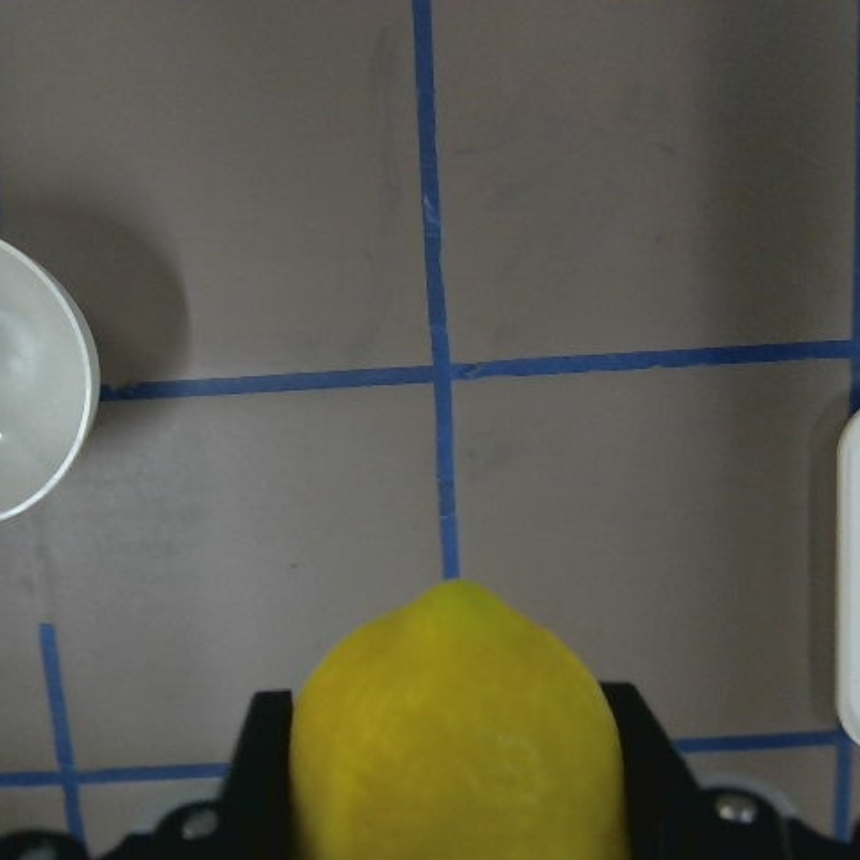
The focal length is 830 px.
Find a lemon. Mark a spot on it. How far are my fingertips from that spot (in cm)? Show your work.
Where the fingertips would meet: pixel (441, 730), depth ≈ 16.0 cm
Lemon: pixel (457, 739), depth ≈ 12.2 cm
Ahead = object depth − fingertip depth = 12.2 − 16.0 = -3.8 cm
Right of the fingertips ≈ 0.0 cm
Down from the fingertips ≈ -1.2 cm
Total distance = √(ahead² + right² + down²) = √((-3.8)² + 0.0² + (-1.2)²) = 4.0 cm
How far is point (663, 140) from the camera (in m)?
0.452
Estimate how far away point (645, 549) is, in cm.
49.3
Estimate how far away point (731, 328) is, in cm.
47.0
